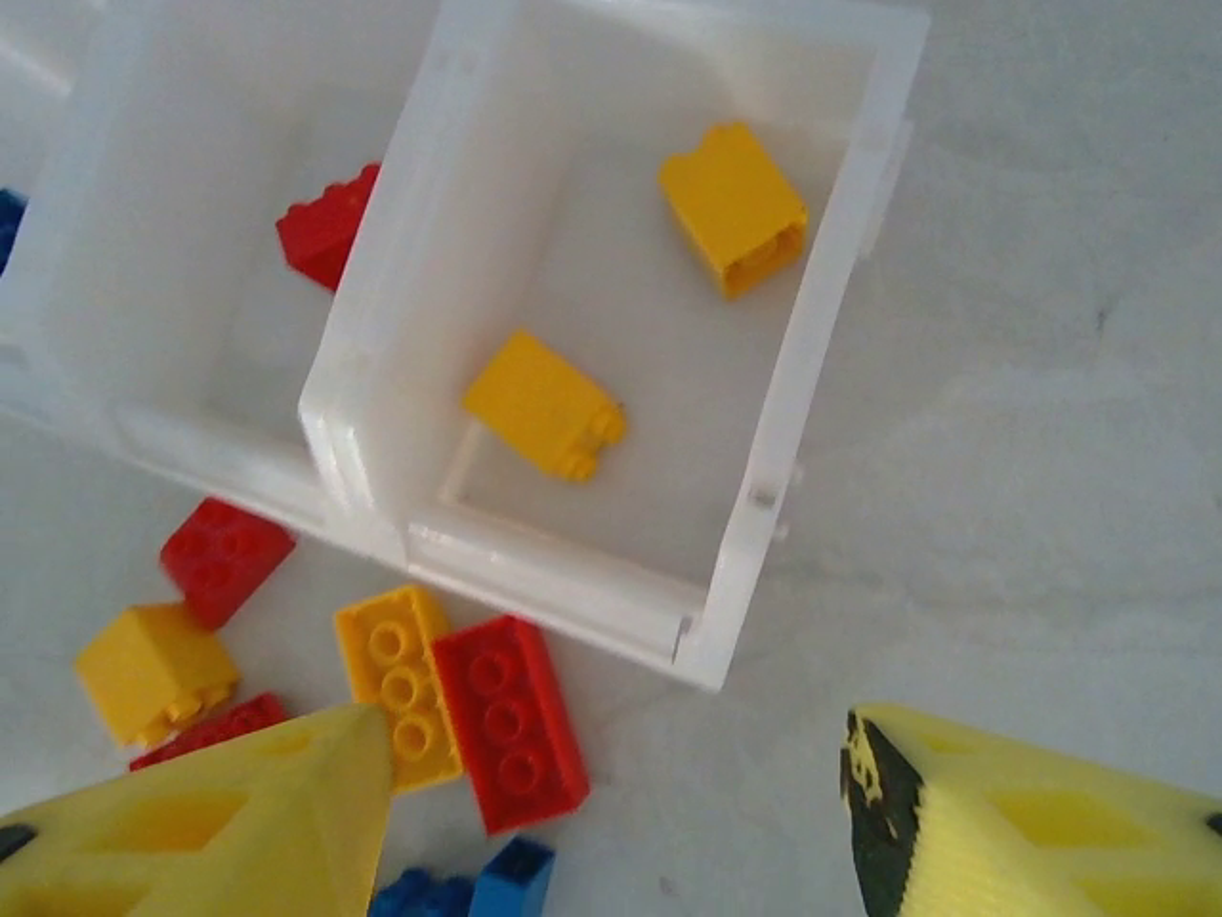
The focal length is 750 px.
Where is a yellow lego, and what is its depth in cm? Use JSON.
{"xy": [155, 669], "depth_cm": 26.2}
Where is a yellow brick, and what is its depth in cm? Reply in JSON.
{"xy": [739, 214], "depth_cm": 22.9}
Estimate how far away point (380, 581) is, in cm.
28.0
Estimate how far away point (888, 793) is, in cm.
7.8
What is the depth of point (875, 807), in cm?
8.2
